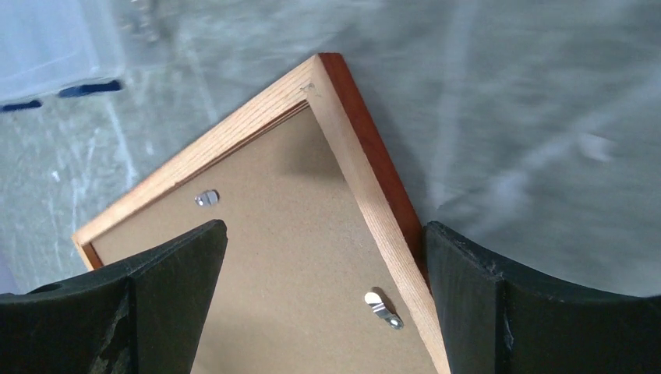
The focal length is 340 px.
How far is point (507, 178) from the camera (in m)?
0.130
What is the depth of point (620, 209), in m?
0.115
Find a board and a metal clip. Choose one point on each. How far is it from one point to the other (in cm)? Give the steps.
Board: pixel (315, 210), depth ≈ 17.2 cm
Metal clip: pixel (372, 299), depth ≈ 16.8 cm
Difference in the image plane ≈ 5.3 cm
Depth difference = 17.2 - 16.8 = 0.4 cm
Distance = √(difference in the image plane² + depth difference²) = √(5.3² + 0.4²) = 5.3 cm
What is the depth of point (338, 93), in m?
0.139
